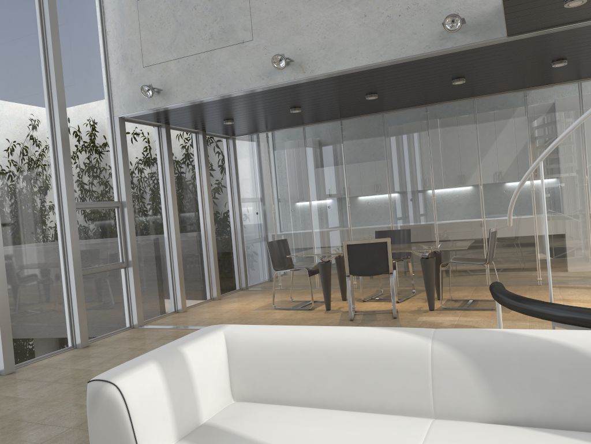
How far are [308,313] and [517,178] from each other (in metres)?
3.45

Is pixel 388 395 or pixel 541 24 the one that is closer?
pixel 388 395

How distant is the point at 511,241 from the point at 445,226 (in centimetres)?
92

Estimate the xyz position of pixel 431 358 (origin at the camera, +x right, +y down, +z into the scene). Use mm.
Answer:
(595, 595, 2232)

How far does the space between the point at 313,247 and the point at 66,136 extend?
4.20 m

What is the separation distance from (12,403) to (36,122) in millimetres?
2948

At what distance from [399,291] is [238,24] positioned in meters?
4.28

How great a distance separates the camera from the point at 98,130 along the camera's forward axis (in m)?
6.30

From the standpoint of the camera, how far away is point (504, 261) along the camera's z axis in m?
7.26

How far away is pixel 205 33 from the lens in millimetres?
5862

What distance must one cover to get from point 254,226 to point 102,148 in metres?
3.21

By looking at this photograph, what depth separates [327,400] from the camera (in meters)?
2.41

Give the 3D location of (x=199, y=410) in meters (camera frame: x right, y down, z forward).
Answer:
(-0.44, 0.87, 2.38)

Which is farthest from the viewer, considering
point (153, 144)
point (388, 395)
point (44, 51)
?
point (153, 144)

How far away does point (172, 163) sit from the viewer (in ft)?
24.2

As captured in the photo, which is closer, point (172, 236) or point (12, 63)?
point (12, 63)

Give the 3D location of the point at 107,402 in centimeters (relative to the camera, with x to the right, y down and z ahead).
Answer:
(-75, 72, 205)

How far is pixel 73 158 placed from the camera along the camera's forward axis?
5904 millimetres

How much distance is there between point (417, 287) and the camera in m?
7.76

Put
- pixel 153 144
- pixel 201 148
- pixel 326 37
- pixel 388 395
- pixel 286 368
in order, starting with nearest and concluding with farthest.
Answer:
pixel 388 395, pixel 286 368, pixel 326 37, pixel 153 144, pixel 201 148

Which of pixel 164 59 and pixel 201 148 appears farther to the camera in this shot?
pixel 201 148

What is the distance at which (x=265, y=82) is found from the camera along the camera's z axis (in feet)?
18.3

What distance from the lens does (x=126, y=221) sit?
6497 mm
